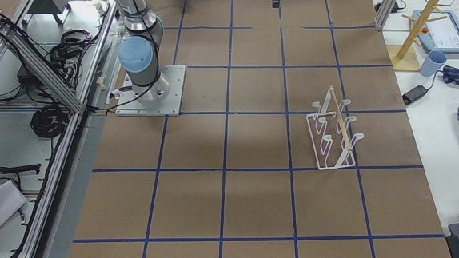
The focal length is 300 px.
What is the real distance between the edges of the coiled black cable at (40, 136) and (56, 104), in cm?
22.5
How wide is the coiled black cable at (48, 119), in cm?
23.1
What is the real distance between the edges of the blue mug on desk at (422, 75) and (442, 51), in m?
0.125
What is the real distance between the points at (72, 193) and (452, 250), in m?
1.990
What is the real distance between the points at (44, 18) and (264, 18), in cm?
204.3
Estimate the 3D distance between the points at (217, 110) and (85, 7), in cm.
202.5
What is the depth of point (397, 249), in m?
0.925
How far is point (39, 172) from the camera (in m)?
1.765
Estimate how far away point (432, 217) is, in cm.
97.5
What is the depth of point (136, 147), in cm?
110.7
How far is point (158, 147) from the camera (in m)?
1.109
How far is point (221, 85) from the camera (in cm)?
124.9
